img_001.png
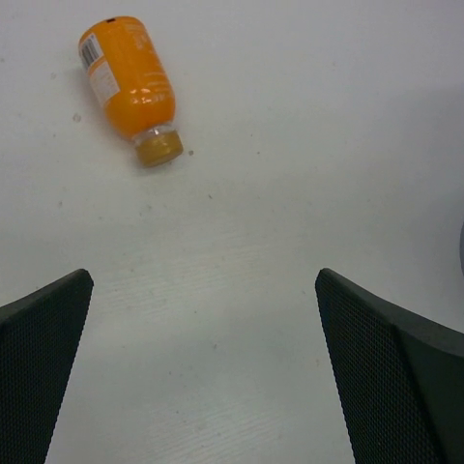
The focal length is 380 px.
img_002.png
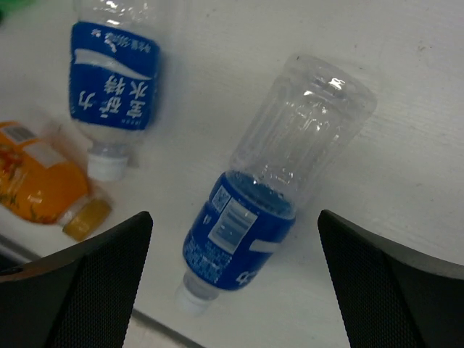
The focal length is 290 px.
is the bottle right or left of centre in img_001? Left
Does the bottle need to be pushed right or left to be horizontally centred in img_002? Left
